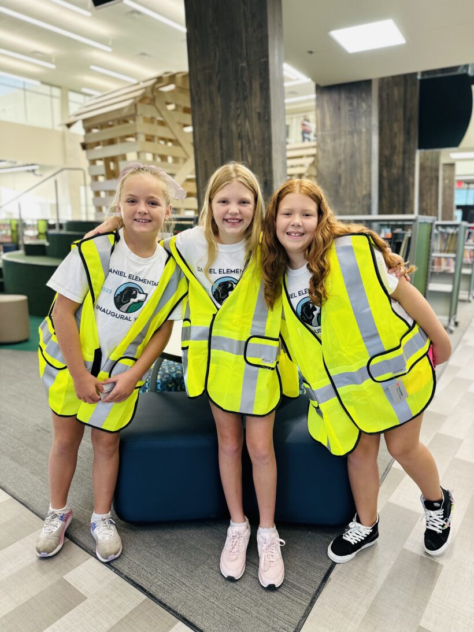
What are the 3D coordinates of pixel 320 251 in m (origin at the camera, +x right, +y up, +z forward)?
(0.26, 0.20, 1.47)

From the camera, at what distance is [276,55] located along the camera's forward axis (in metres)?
3.43

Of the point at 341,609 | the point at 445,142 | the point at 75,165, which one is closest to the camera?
the point at 341,609

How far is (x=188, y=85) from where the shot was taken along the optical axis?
6125mm

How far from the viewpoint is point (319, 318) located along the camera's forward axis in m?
1.55

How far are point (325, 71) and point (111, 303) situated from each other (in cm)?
546

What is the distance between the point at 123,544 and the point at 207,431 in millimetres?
545

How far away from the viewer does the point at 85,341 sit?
1.65 m

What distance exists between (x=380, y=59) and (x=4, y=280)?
594 cm

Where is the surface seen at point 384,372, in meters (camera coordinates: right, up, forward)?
(0.47, -0.18, 1.50)

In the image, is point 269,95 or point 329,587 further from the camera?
point 269,95

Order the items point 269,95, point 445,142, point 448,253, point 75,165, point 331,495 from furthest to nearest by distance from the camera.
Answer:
point 75,165 → point 445,142 → point 448,253 → point 269,95 → point 331,495

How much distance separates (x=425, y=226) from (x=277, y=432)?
3164 millimetres

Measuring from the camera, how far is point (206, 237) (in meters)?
1.61

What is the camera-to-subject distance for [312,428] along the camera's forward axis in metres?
1.78

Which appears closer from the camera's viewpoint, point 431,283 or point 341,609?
point 341,609

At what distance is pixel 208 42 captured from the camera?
11.8 ft

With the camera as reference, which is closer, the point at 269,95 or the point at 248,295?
the point at 248,295

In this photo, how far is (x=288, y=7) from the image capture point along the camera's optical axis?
4137 mm

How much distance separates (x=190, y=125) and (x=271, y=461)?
17.9 feet

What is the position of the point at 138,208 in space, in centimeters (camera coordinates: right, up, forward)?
(-33, 36, 159)

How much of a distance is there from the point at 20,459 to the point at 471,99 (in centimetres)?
838

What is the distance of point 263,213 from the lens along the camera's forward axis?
5.44ft
